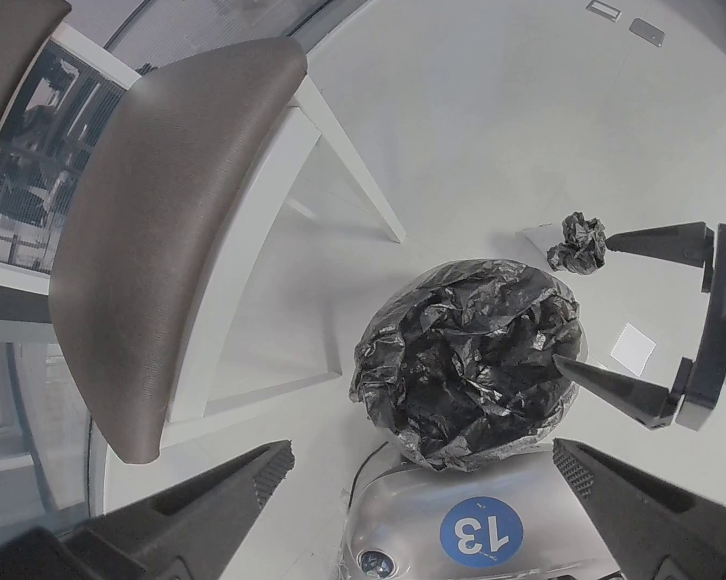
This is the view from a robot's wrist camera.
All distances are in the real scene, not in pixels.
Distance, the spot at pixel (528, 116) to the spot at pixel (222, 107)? It's about 657 millimeters.
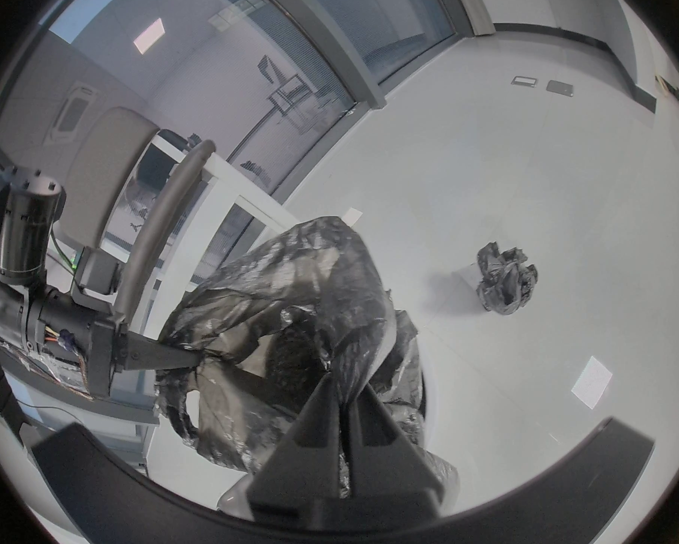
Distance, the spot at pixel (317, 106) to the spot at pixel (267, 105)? It's about 267 millimeters.
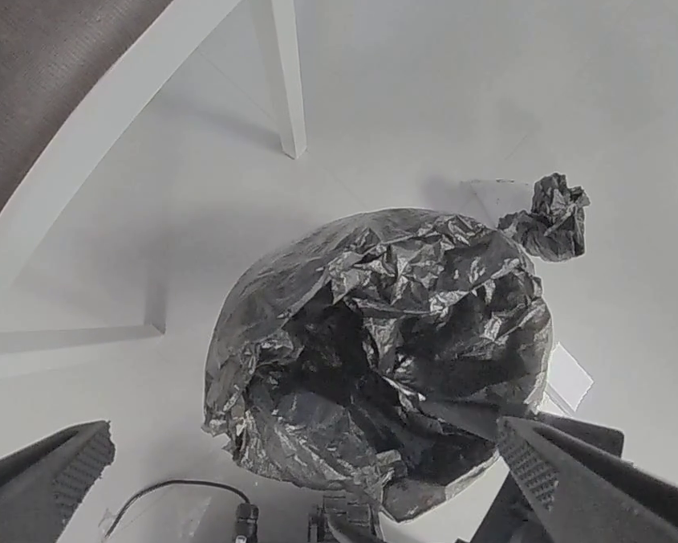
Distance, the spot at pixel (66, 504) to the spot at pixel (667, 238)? It's about 807 millimeters.
